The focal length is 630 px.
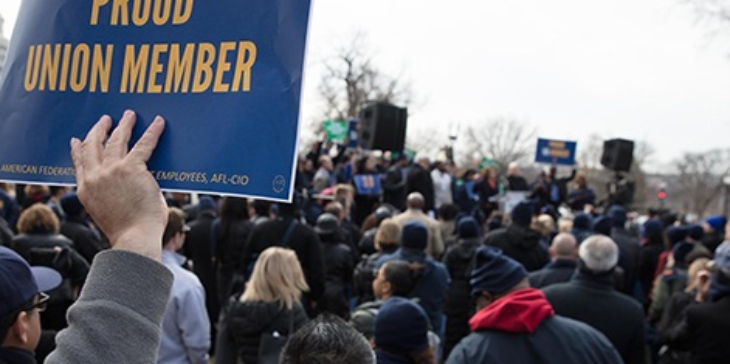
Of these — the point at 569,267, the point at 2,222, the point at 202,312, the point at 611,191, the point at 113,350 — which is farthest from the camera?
the point at 611,191

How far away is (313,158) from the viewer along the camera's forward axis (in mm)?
14747

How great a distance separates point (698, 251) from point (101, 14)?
249 inches

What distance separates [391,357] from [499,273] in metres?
0.69

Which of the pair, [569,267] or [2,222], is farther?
[2,222]

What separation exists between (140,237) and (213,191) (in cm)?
31

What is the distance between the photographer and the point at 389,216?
324 inches

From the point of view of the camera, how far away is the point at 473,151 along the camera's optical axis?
70337mm

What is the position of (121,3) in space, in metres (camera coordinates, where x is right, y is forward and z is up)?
(-0.66, 1.72, 0.49)

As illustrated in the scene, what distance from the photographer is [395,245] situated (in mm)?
5750

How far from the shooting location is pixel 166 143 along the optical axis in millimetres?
1543

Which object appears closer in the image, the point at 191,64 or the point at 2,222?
the point at 191,64

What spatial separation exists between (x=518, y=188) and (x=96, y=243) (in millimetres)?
11375

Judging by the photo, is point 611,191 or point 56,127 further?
point 611,191

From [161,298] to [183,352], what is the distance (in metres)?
3.14

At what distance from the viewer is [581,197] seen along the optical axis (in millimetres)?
12825

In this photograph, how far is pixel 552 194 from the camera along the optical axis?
15350mm

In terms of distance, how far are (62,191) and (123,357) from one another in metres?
8.57

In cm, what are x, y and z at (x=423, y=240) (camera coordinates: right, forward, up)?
(50, 534, -50)

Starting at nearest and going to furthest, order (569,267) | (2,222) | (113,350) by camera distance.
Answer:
(113,350)
(569,267)
(2,222)

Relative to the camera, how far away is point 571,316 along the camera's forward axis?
13.6 feet

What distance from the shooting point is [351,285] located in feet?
22.8

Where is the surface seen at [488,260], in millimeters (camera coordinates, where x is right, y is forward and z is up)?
(649, 3310, -414)
